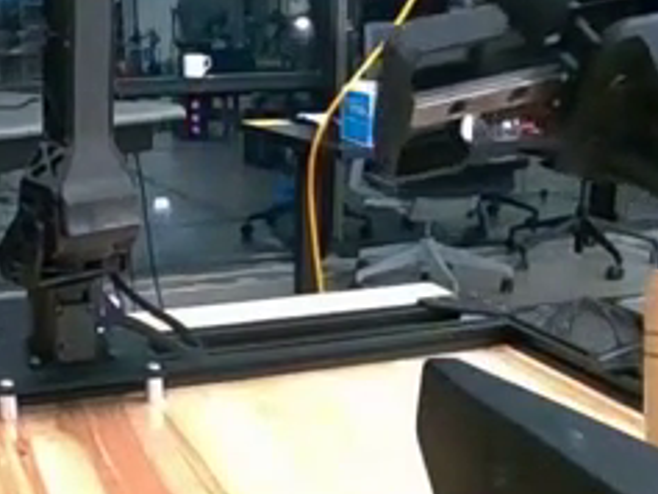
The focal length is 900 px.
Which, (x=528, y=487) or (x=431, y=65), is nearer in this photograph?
(x=528, y=487)

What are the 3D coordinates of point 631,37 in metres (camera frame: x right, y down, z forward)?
(0.084, -0.060, 0.277)

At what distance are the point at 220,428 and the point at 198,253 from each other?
3289 mm

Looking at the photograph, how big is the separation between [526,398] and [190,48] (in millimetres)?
3821

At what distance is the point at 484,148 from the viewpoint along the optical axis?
315 millimetres

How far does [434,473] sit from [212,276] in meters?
3.72

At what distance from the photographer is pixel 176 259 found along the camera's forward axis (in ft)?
12.52

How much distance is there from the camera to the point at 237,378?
0.68 meters

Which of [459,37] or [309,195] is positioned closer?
[459,37]

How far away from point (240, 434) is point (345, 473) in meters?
0.08

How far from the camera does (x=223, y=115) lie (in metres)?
3.80

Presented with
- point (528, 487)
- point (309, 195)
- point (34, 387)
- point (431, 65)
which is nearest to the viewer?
point (528, 487)

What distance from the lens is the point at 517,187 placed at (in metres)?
3.97

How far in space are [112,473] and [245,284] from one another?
3.12 meters

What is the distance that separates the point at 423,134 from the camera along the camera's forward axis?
0.30 metres

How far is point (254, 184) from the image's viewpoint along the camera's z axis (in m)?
3.89

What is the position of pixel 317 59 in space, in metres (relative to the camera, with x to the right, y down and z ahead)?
(-0.059, -0.791, 3.846)

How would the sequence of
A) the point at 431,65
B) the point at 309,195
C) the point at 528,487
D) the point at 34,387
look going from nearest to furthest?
the point at 528,487
the point at 431,65
the point at 34,387
the point at 309,195

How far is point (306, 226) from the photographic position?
2626mm

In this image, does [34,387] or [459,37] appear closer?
[459,37]

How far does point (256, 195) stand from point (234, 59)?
0.59m

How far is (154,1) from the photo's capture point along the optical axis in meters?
3.71

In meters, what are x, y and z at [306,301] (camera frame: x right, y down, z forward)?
(-0.024, 0.050, 0.855)
